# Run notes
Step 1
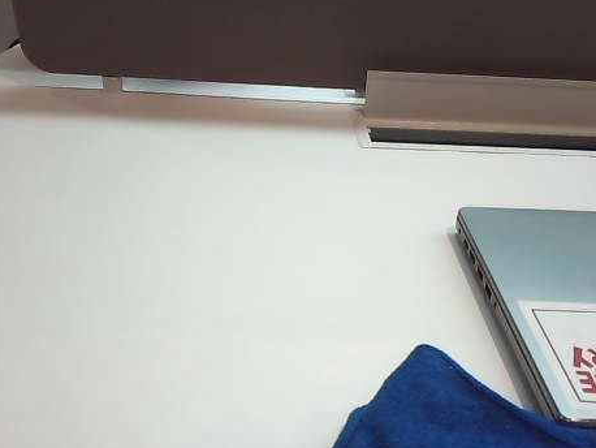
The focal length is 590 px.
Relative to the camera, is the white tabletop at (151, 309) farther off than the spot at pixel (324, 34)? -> no
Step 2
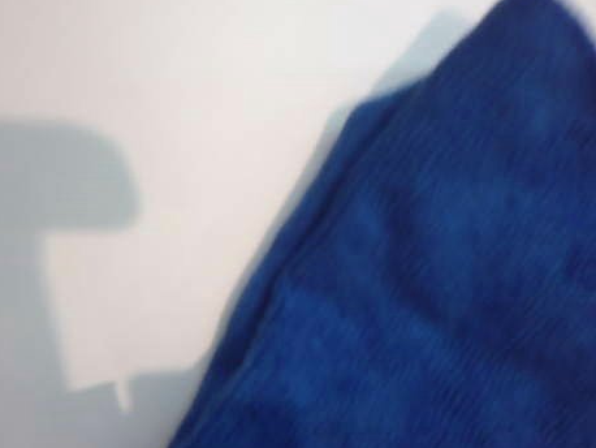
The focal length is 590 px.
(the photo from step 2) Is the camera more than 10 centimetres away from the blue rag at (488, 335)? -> yes
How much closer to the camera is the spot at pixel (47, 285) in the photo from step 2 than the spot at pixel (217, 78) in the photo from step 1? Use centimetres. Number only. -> 59.7
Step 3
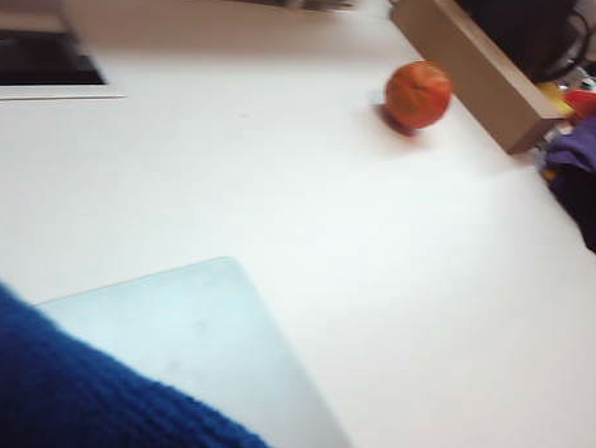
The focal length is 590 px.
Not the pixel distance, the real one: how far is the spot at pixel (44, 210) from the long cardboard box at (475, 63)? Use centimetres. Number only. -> 64.4
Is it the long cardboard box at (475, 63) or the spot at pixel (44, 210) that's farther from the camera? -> long cardboard box at (475, 63)
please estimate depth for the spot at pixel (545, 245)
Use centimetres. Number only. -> 70.3
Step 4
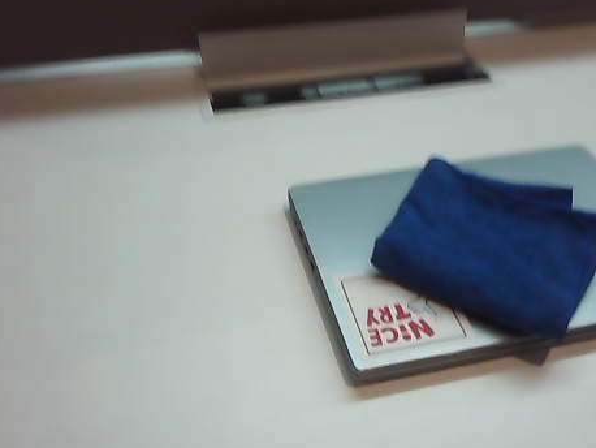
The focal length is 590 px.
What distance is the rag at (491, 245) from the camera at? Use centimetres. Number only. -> 48.2
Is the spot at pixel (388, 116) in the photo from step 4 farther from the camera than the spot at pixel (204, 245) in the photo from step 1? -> yes
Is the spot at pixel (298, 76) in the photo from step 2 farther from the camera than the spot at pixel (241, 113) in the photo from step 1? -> no
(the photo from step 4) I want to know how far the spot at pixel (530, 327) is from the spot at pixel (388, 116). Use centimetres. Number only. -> 36.9
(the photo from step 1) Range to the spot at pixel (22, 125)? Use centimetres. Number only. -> 64.3
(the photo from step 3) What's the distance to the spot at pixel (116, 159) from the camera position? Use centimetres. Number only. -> 45.4
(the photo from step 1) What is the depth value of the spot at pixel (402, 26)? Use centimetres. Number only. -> 70.5
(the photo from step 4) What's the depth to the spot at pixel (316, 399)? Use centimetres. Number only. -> 41.0
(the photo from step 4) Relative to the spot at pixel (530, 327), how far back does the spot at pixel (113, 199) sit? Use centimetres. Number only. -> 17.4
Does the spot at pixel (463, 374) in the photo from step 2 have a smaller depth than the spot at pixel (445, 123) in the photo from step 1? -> yes
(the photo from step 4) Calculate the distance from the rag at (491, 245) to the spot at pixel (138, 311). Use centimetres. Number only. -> 29.2
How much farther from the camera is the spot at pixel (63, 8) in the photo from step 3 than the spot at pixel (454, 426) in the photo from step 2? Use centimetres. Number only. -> 38.4
